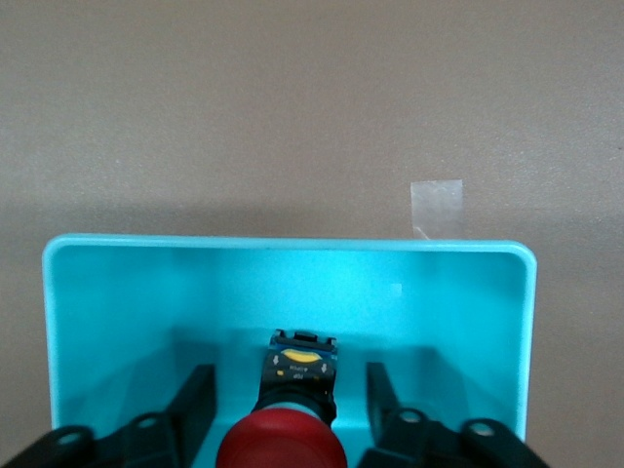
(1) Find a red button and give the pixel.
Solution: (280, 443)
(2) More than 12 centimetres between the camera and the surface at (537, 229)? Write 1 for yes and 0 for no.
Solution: 1
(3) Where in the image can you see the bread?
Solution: not in frame
